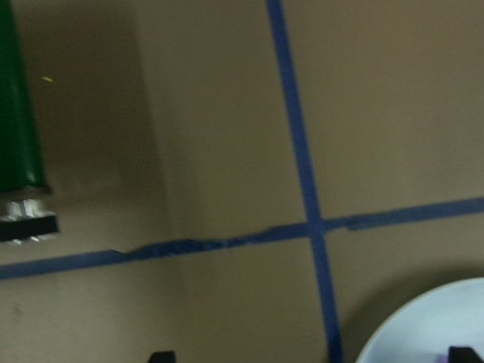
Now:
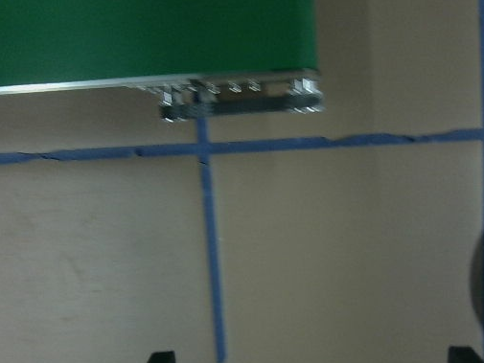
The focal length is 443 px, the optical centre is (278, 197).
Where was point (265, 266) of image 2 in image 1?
out of view
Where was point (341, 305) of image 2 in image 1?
out of view
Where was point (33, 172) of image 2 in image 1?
out of view
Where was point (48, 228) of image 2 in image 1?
out of view
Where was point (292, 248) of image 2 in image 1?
out of view
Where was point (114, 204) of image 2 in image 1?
out of view
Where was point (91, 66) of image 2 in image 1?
out of view
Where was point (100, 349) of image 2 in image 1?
out of view
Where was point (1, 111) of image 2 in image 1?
out of view
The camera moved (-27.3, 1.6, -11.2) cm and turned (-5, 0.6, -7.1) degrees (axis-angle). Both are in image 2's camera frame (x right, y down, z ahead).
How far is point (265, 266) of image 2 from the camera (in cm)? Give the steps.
In image 1: out of view, so can't triangulate
Estimated depth ≈ 43.1 cm
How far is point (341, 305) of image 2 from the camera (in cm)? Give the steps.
In image 1: out of view, so can't triangulate
Estimated depth ≈ 43.3 cm
